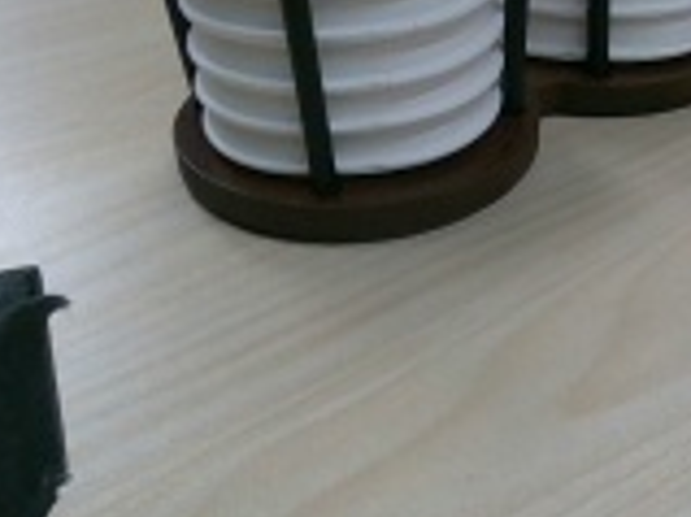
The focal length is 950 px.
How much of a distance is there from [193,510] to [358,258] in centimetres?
8.1

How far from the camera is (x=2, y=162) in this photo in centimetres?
28.9

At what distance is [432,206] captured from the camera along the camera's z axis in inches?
9.36

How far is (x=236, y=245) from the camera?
24.4 cm

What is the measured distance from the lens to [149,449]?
0.189 m

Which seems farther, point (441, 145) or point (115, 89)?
point (115, 89)

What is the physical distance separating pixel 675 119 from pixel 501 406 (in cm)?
13.4

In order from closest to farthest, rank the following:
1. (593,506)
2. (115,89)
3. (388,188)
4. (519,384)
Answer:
(593,506)
(519,384)
(388,188)
(115,89)

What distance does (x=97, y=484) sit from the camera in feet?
0.600

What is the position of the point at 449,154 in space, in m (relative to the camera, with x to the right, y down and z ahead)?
(0.028, -0.028, 0.248)

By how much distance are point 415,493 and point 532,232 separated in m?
0.088

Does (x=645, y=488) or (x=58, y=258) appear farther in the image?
(x=58, y=258)

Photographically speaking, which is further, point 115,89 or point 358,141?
point 115,89

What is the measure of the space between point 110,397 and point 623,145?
0.521ft

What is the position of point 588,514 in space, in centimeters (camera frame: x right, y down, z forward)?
(4.4, 4.6, 16.7)

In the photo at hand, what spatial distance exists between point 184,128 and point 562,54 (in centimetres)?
11.6

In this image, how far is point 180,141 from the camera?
0.268 m

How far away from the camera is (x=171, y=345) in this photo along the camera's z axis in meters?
0.214

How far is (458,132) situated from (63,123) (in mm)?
136

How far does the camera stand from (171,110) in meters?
0.312

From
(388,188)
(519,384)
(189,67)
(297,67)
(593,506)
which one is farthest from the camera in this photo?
(189,67)

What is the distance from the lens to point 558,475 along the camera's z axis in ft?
0.573

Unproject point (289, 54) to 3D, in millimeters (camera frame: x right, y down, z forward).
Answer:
(-13, -49, 225)
